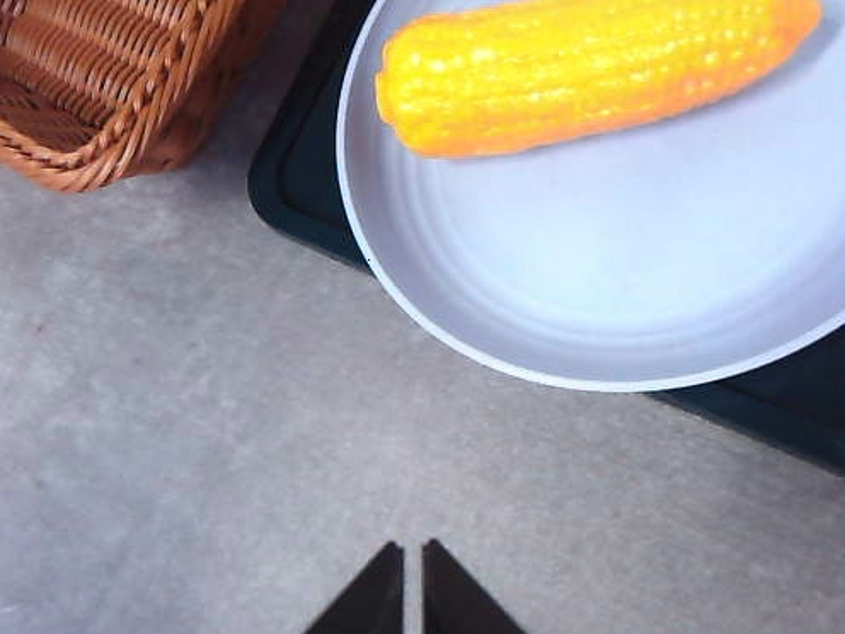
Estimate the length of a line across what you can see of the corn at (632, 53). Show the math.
Actual size ≈ 13.9 cm
Opposite edges: (376, 102), (820, 18)
Size in the image = √((820 − 376)² + (102 − 18)²) = 452 px
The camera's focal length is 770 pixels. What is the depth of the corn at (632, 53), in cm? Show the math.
Depth = focal length × actual size ÷ size in the image = 770 × 13.9 ÷ 452 = 23.7 cm
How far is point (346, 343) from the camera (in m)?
0.29
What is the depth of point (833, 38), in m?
0.25
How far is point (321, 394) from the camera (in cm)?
29.1
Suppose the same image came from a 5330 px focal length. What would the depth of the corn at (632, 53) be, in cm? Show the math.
Depth = focal length × actual size ÷ size in the image = 5330 × 13.9 ÷ 452 = 163.9 cm
